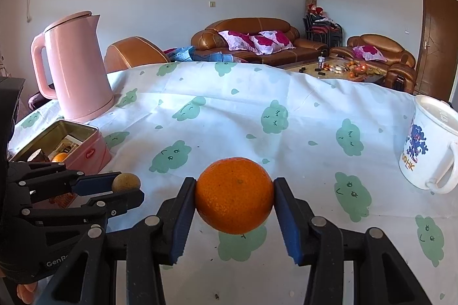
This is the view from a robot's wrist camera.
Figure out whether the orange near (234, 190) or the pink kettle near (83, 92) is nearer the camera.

orange

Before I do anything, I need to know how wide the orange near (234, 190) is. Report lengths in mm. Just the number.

43

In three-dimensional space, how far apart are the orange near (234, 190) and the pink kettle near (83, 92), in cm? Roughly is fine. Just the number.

40

